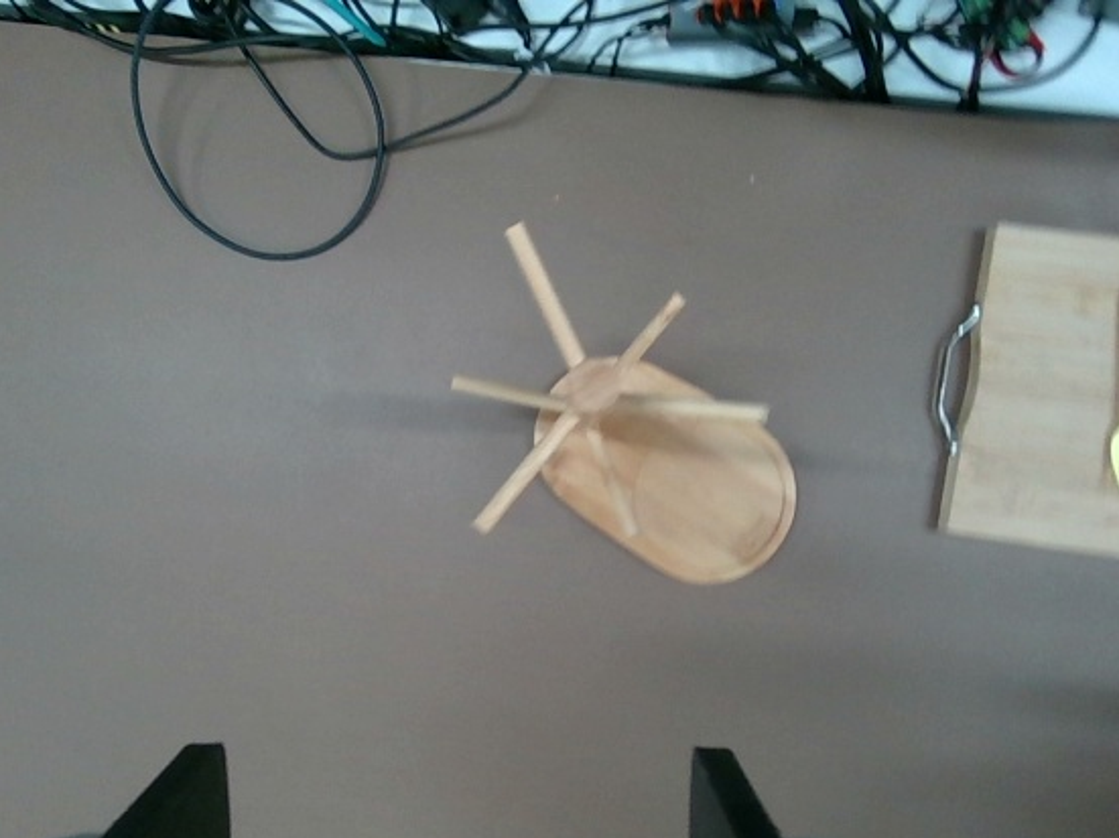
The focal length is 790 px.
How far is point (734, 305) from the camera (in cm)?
62.9
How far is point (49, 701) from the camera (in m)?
0.683
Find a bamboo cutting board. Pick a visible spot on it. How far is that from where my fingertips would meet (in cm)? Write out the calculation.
Where the fingertips would meet: at (458, 793), depth ≈ 16.4 cm
Bamboo cutting board: at (1026, 481), depth ≈ 60.1 cm
Ahead = object depth − fingertip depth = 60.1 − 16.4 = 43.7 cm
Right of the fingertips ≈ 41.0 cm
Down from the fingertips ≈ -7.3 cm
Distance = √(ahead² + right² + down²) = √(43.7² + 41.0² + (-7.3)²) = 60.4 cm
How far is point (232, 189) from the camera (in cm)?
65.6
